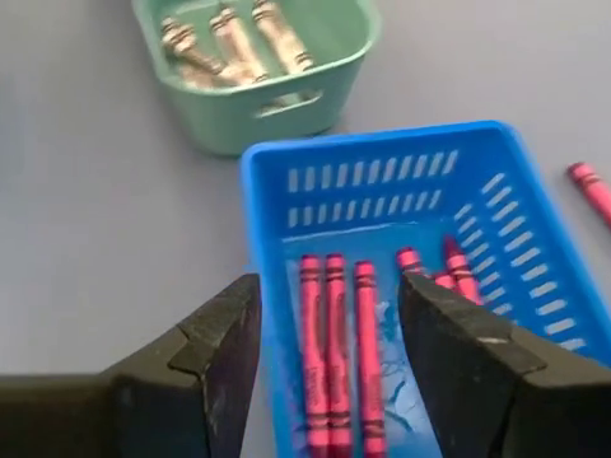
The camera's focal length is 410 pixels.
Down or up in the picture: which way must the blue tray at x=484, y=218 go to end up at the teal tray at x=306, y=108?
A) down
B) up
B) up
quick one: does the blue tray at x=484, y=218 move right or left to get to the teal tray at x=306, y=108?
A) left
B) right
A) left
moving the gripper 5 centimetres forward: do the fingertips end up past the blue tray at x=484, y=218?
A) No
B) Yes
A) No
